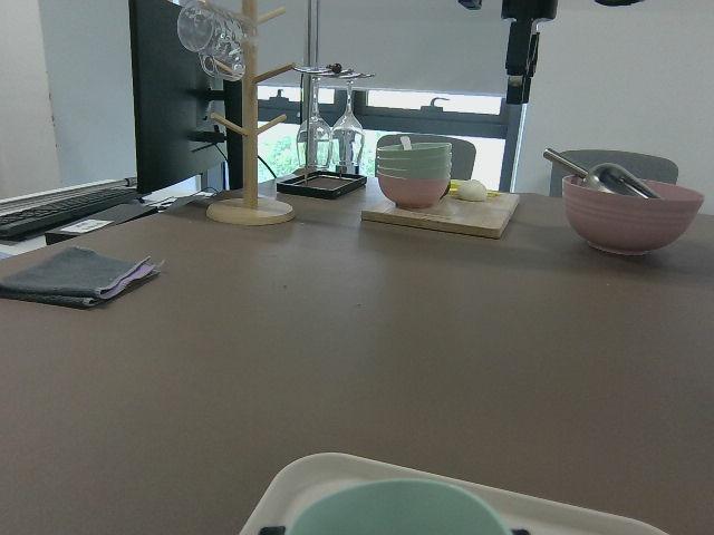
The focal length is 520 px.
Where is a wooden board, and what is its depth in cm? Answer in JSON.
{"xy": [484, 220], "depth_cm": 87.1}
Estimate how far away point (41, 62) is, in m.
1.876
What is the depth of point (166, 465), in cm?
30.8
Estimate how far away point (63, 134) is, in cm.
200.4
